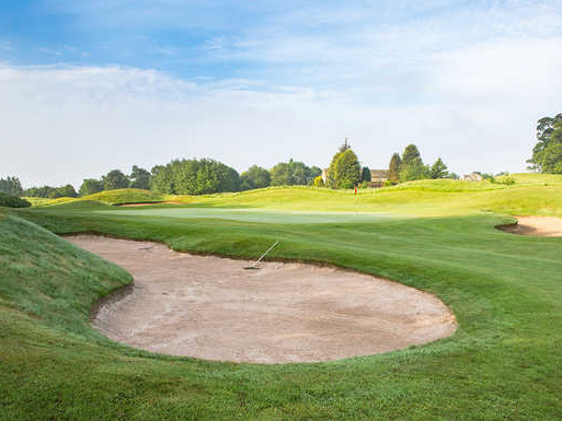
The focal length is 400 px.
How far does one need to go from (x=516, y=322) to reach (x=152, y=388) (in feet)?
21.5

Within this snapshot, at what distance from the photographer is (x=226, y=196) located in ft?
247

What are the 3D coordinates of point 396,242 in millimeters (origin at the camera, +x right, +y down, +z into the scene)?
(5617, 1558, 19386)

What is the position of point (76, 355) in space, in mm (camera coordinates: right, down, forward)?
(-2360, 1686, 4777)

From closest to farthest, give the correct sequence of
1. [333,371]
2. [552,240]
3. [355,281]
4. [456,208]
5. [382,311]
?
[333,371], [382,311], [355,281], [552,240], [456,208]

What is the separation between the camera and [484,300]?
30.3 feet

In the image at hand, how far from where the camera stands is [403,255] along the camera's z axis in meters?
15.4

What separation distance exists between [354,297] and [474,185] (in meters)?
54.5

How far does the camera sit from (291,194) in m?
67.0

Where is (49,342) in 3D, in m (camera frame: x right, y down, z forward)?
(-2.88, 1.66, 5.19)

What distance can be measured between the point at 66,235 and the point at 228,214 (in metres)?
15.2

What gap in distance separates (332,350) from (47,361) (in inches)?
187

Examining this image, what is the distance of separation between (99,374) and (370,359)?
12.2 feet

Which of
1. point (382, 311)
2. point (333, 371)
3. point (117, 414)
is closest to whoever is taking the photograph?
point (117, 414)

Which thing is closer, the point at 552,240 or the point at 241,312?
the point at 241,312

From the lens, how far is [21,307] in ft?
22.8

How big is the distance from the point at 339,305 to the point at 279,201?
5124 centimetres

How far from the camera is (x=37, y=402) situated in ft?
11.9

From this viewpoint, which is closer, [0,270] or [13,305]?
[13,305]

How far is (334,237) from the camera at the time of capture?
2122 cm

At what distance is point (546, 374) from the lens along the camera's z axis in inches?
195

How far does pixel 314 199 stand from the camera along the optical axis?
206 feet

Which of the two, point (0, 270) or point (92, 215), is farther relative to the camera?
point (92, 215)
